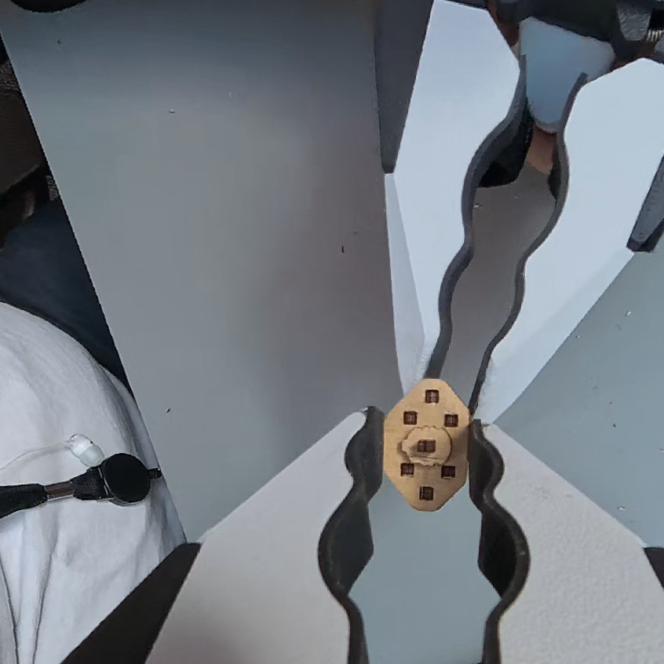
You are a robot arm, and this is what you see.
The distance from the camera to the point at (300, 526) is 96mm.
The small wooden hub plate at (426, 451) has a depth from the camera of 149mm.
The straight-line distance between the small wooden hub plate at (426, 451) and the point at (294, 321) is 162mm.
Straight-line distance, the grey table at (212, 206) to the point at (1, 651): 249mm.
